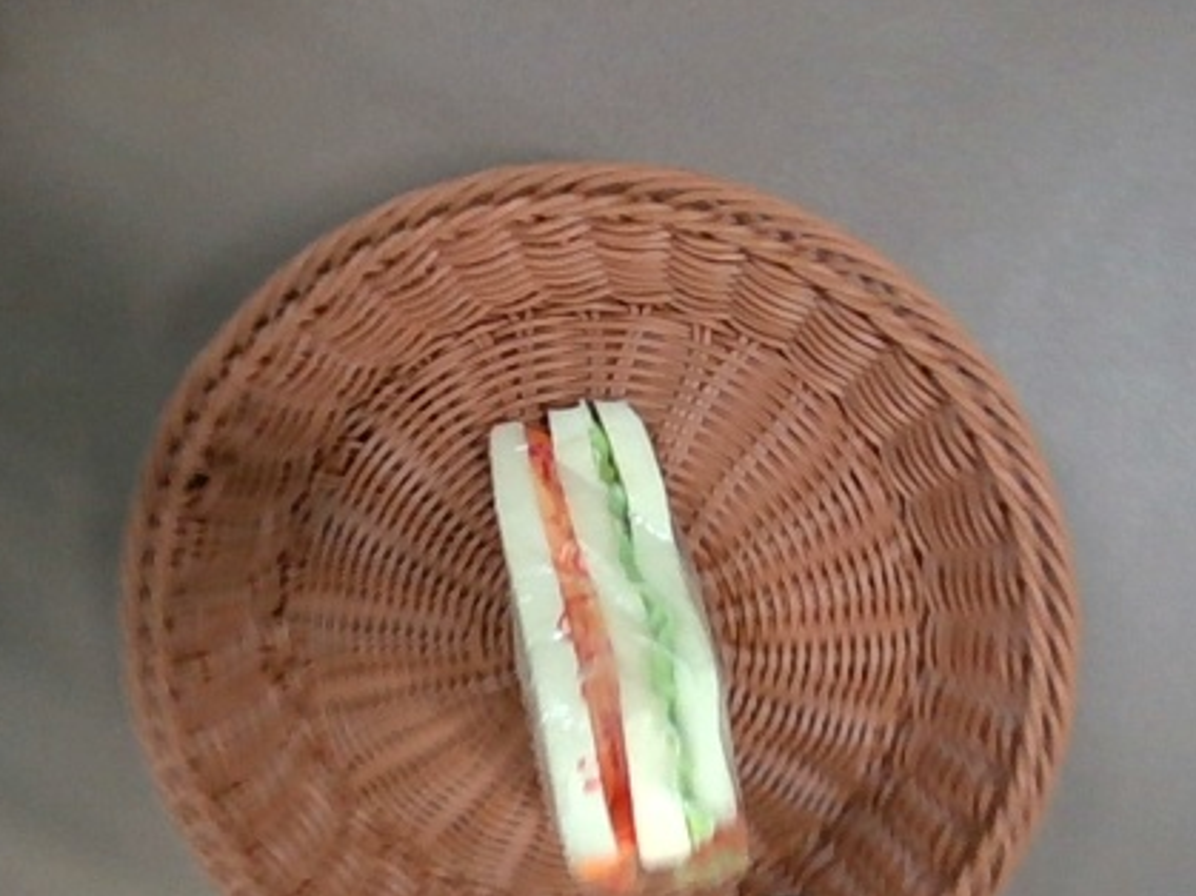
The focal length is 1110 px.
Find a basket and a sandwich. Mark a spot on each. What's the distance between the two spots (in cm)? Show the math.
Basket: at (318, 614), depth: about 39.2 cm
Sandwich: at (615, 649), depth: about 29.2 cm
Difference across the image: about 10.2 cm
Depth difference = 39.2 - 29.2 = 10.0 cm
Total distance = sqrt(difference across the image^2 + depth difference^2) = sqrt(10.2^2 + 10.0^2) = 14.3 cm
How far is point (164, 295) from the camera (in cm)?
37.8
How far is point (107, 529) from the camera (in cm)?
40.2
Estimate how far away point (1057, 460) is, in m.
0.364
